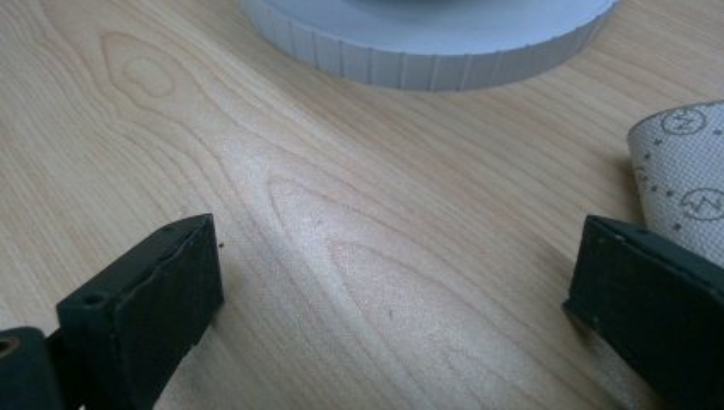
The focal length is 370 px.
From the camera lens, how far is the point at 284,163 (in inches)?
4.50

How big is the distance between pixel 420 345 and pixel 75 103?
0.137m

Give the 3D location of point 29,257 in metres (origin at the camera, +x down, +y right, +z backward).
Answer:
(0.014, -0.091, -0.101)

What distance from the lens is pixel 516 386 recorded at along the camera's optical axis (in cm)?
8.5

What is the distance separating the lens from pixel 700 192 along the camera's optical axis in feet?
0.279

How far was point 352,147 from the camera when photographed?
0.117 m

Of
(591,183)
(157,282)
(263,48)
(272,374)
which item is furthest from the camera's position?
(263,48)

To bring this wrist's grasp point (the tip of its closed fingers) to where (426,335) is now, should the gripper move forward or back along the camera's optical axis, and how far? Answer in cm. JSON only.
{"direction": "back", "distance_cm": 2.2}

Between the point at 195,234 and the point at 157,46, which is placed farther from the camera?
the point at 157,46

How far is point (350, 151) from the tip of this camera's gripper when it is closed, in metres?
0.026

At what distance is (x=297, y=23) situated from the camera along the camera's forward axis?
123mm

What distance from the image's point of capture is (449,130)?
0.120 m

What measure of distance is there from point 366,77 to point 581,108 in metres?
0.073

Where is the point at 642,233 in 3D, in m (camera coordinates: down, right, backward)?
(0.005, 0.054, -0.071)

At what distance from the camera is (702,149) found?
0.089m

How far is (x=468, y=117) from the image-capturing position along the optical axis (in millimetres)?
122

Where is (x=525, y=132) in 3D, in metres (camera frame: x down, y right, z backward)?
(-0.023, 0.053, -0.119)

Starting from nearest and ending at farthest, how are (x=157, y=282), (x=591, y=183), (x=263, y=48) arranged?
1. (x=157, y=282)
2. (x=591, y=183)
3. (x=263, y=48)

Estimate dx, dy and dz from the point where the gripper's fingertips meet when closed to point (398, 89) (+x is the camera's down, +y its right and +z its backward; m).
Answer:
(-0.046, 0.004, -0.016)

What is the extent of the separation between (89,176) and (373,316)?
96 millimetres

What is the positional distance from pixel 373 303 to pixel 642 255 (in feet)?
0.189

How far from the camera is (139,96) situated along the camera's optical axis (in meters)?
0.128

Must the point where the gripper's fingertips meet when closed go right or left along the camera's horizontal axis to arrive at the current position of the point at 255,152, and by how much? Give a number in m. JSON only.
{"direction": "left", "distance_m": 0.042}

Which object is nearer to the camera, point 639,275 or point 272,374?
point 639,275

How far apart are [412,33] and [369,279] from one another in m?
0.081

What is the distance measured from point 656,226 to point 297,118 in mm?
105

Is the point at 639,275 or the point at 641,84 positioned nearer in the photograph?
the point at 639,275
